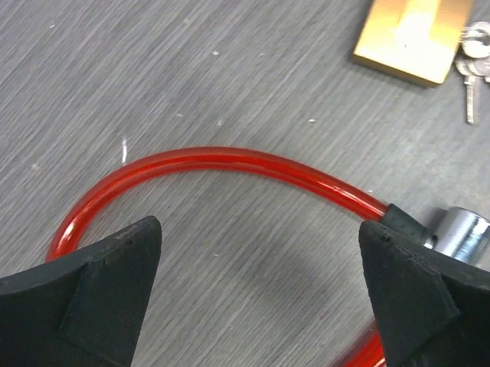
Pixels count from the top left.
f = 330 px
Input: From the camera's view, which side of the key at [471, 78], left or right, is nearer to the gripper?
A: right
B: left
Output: B: left
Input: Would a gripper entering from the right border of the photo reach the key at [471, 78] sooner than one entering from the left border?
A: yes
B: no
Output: A: yes
